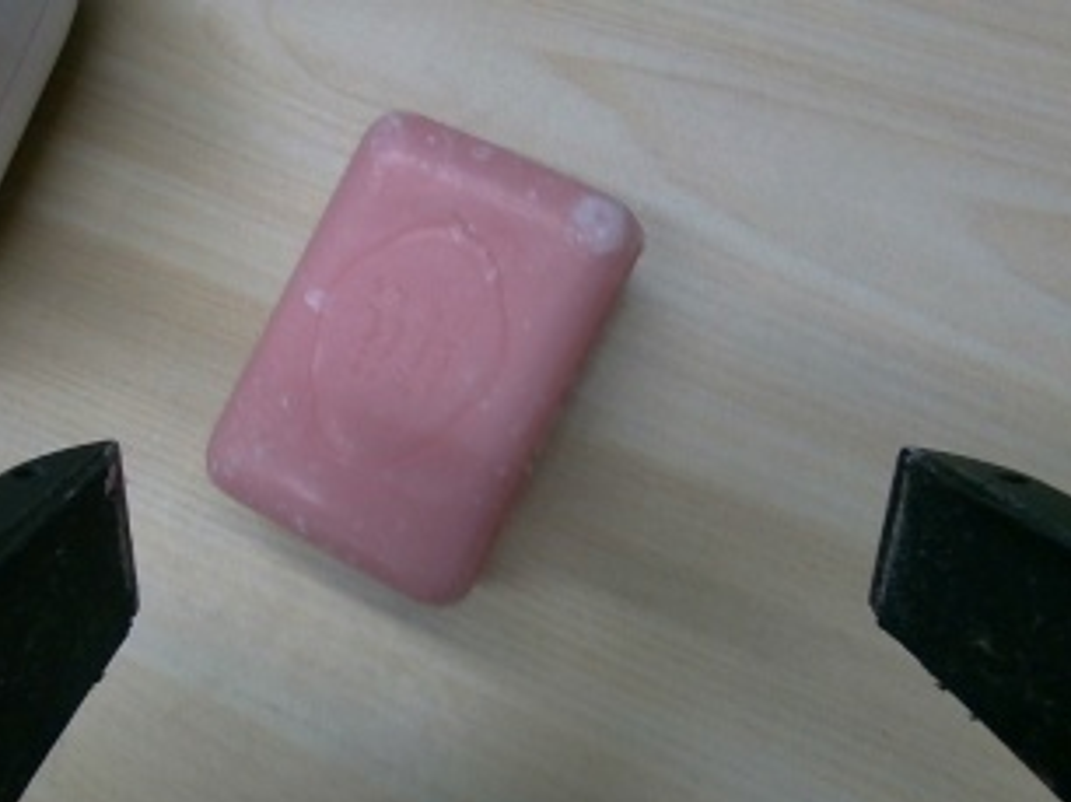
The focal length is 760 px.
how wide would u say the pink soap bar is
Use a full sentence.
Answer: The span of the pink soap bar from edge to edge is 5.2 centimeters.
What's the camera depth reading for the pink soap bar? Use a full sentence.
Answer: As far as I can tell, the pink soap bar is 13.0 centimeters from the camera.
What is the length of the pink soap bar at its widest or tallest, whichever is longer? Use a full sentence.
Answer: The longest visible dimension of the pink soap bar is 7.5 centimeters.
